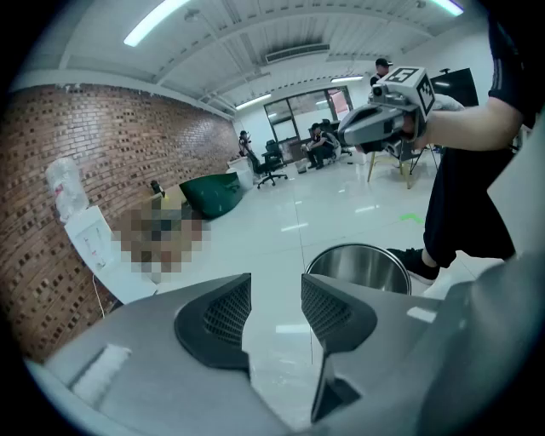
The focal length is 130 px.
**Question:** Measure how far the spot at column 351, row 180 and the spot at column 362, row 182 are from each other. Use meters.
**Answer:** approx. 0.161 m

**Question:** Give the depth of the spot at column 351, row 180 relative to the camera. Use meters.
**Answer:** approx. 1.523 m

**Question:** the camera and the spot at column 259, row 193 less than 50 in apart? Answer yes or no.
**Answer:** no

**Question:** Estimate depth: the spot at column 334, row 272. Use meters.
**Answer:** approx. 0.357 m

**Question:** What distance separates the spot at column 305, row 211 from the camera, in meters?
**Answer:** approx. 1.221 m

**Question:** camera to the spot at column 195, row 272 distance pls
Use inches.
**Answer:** approx. 34.6 in

